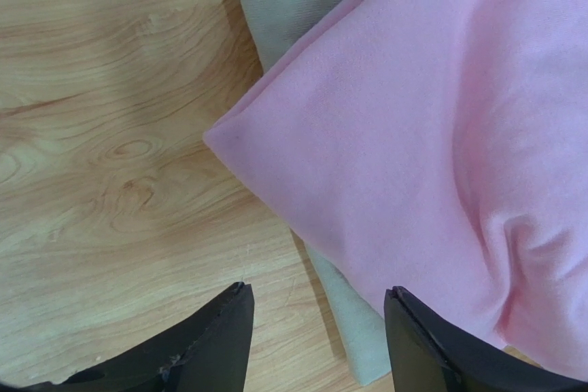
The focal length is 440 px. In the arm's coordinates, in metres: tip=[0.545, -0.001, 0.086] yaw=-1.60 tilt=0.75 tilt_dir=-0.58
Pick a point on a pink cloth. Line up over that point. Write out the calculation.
Pink cloth: pixel (439, 136)
Going straight down, the gripper lands at: (258, 248)
Offset right in the picture ≈ 0.061 m
Offset up in the picture ≈ 0.051 m
Picture right, in the arm's axes = (cos(yaw), sin(yaw)) = (cos(-1.60), sin(-1.60)) = (-0.029, -1.000)
Picture up, in the arm's axes = (-sin(yaw), cos(yaw)) = (1.000, -0.029)
Move = offset right × picture right + offset up × picture up = 0.061 × (-0.029, -1.000) + 0.051 × (1.000, -0.029) = (0.049, -0.062) m
Goal = tip + move = (0.545, -0.001) + (0.049, -0.062) = (0.594, -0.063) m
Distance to move = √(0.049² + (-0.062)²) = 0.079 m
Lined up before moving (within 0.02 m)? 0.079 ≥ 0.02, so no
